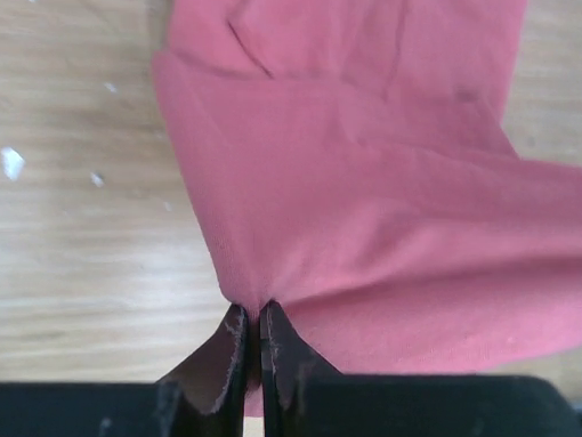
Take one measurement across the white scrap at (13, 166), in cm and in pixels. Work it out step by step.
Actual span ≈ 1.8 cm
Opposite edges: (13, 148), (13, 179)
Span in the image = 179 - 148 = 31 px
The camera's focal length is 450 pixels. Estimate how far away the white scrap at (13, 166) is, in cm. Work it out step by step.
Depth = focal length * actual span / span in the image = 450 * 1.8 / 31 = 26.1 cm
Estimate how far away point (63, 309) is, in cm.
28.4
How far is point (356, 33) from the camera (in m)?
0.278
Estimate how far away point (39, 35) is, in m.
0.244
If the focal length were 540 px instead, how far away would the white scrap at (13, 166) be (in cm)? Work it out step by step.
Depth = focal length * actual span / span in the image = 540 * 1.8 / 31 = 31.4 cm
